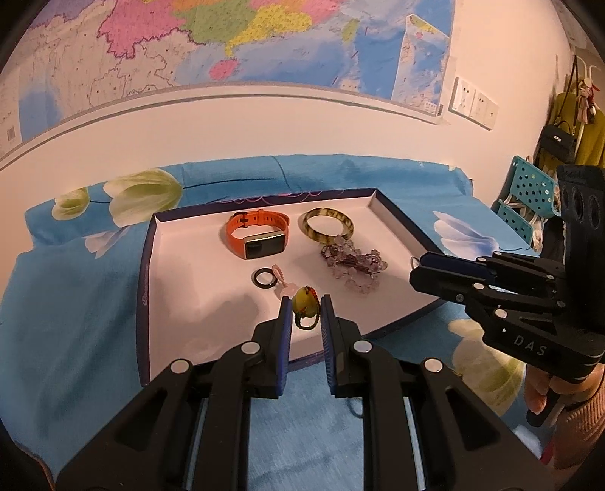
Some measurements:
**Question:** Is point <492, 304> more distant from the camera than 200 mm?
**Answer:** No.

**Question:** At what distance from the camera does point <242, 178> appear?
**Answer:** 311 mm.

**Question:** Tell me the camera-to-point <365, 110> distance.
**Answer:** 332 mm.

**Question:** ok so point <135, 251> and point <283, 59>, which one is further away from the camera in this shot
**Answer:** Point <283, 59>.

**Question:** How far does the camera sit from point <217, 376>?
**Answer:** 62 mm.

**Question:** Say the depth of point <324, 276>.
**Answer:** 224 mm.

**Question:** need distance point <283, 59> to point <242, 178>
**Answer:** 180 mm.

